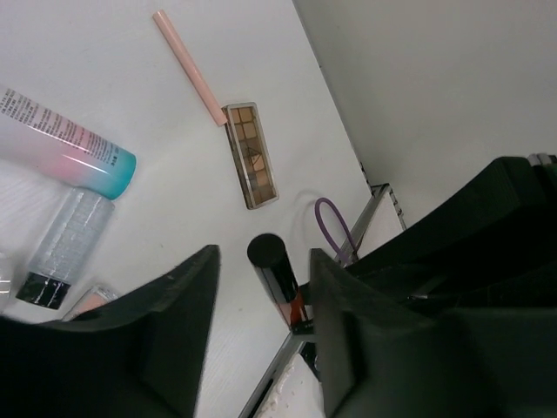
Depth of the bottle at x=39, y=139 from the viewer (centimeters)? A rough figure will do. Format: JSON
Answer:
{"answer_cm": 23}
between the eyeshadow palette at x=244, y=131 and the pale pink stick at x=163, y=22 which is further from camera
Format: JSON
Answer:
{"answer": "eyeshadow palette"}
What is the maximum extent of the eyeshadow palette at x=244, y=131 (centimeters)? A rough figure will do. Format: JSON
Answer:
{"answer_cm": 13}
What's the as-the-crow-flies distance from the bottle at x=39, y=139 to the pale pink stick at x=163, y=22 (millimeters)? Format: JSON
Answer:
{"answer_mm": 190}
